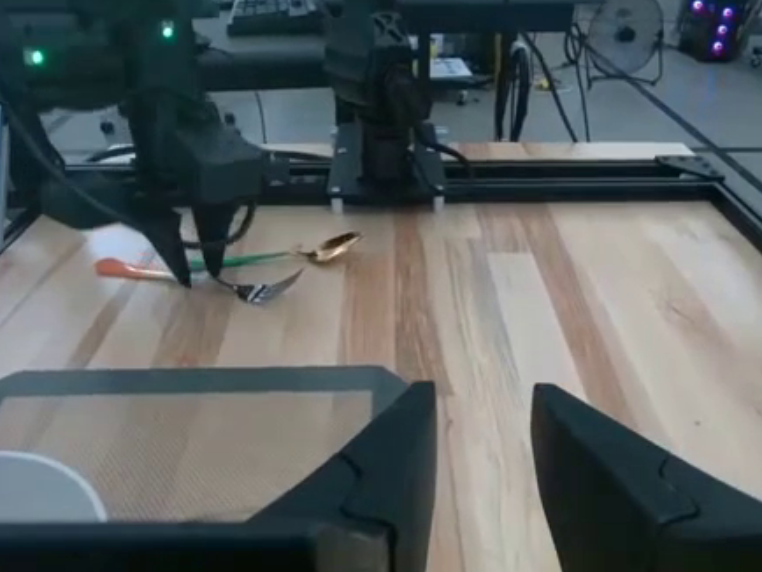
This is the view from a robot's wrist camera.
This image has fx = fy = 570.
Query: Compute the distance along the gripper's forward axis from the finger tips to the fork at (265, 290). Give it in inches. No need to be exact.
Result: 14 in
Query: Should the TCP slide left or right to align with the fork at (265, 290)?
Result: left
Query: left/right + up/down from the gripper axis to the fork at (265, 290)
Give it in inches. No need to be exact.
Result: left 6 in; down 4 in
